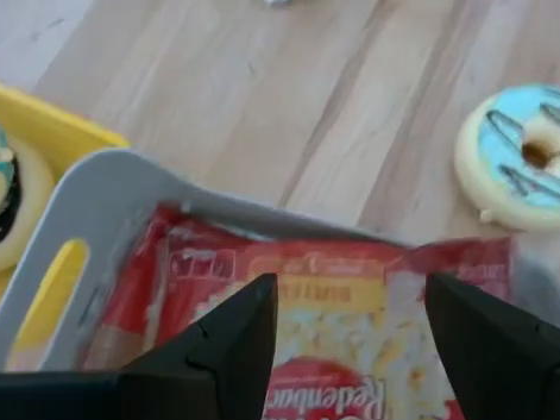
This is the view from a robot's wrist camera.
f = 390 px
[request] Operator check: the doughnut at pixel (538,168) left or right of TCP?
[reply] right
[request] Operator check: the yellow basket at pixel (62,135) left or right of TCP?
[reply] left
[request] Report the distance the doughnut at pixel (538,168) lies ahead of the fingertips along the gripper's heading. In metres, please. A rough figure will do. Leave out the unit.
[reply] 0.10
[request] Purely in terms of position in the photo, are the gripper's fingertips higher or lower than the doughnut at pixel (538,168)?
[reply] lower
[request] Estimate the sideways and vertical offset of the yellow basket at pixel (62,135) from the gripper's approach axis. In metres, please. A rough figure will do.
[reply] 0.14 left / 0.03 up
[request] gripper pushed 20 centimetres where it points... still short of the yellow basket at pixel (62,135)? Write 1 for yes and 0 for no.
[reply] 0
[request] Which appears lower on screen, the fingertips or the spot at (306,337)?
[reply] the spot at (306,337)
